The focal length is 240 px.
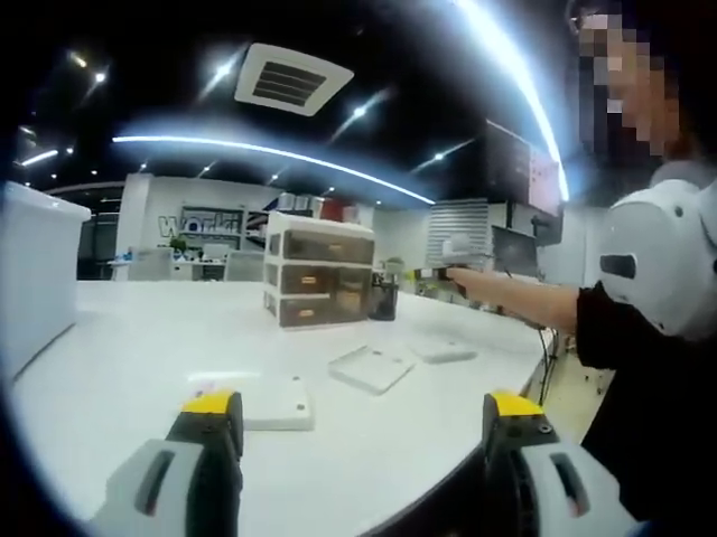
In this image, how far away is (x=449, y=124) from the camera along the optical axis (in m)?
2.357

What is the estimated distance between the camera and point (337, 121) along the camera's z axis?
259.8 cm

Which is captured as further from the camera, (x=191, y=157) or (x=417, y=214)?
(x=417, y=214)

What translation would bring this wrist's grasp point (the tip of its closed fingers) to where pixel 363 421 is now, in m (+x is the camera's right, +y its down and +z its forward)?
(0.003, 0.091, 0.090)

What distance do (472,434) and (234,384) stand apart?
0.269m

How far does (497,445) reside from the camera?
61 millimetres

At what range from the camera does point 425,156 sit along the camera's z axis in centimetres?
334.5

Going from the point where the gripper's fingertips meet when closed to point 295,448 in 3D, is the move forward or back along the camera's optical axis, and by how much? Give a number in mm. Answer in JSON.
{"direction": "forward", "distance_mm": 38}

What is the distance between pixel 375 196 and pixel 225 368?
5911 mm

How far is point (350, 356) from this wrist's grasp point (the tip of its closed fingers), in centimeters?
24.0

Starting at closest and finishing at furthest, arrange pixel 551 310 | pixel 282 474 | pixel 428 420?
pixel 282 474
pixel 428 420
pixel 551 310

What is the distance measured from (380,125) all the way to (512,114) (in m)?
1.738

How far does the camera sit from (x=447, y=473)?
0.454 ft

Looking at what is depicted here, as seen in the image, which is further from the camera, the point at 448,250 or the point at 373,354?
the point at 448,250

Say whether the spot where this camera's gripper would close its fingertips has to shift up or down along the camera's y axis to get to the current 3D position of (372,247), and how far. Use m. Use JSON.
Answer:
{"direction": "up", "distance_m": 0.139}

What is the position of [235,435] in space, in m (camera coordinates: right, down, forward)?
(-0.054, 0.065, 0.075)

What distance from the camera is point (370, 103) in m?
2.161

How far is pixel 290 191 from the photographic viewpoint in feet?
17.842

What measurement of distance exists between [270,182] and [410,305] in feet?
17.004

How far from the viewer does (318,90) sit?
5.293 feet

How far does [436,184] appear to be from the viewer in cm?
440.2

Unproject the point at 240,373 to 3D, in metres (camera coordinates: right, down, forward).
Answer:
(-0.165, 0.120, 0.271)

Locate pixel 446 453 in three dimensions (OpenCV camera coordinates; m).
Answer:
(0.076, 0.154, 0.164)

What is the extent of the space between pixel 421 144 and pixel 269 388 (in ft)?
12.109

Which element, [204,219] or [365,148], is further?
[204,219]

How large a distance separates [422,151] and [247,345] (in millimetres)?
3779

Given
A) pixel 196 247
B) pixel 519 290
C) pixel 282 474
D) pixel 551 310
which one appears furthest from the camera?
pixel 196 247
